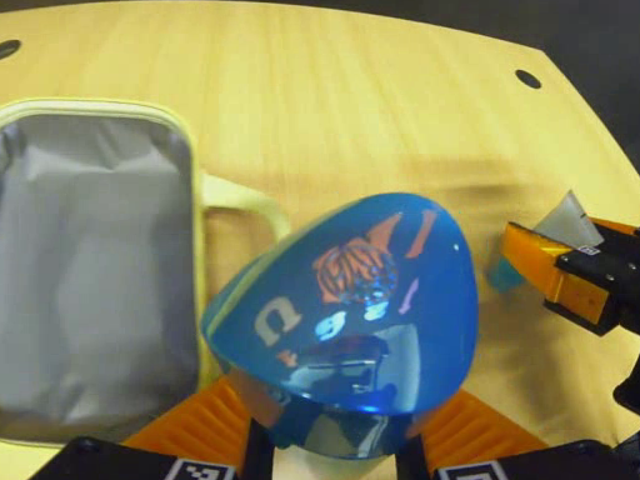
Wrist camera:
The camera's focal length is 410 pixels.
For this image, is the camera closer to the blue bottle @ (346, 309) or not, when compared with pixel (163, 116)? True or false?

true

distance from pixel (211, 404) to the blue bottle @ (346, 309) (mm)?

62 millimetres

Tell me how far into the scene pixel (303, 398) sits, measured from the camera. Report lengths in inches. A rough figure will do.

3 inches

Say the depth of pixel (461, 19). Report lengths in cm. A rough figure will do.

57 centimetres

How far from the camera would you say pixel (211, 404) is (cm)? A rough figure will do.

11 centimetres

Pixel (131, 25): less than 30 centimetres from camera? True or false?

false

